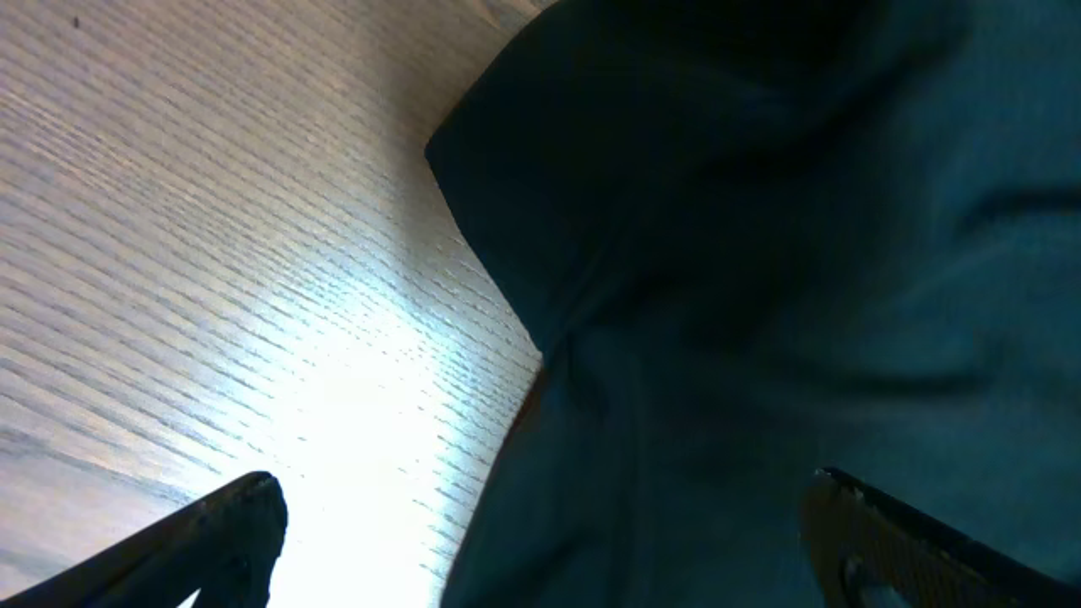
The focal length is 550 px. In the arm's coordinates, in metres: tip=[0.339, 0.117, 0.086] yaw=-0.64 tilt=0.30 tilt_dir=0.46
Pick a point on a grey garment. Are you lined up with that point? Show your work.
Grey garment: at (820, 320)
Going straight down, the gripper lands at: (503, 348)
Error right in the image ≈ 0.117 m
Error up in the image ≈ 0.007 m
Image right, in the arm's axes = (cos(yaw), sin(yaw)) = (cos(-0.64), sin(-0.64)) = (0.802, -0.597)
Image up, in the arm's axes = (-sin(yaw), cos(yaw)) = (0.597, 0.802)
Move = error right * image right + error up * image up = 0.117 * (0.802, -0.597) + 0.007 * (0.597, 0.802) = (0.098, -0.064) m
New position = tip + move = (0.339, 0.117) + (0.098, -0.064) = (0.437, 0.053) m
Length of the move = sqrt(0.098^2 + (-0.064)^2) = 0.117 m
Lined up (within 0.02 m)? 0.117 >= 0.02, so no
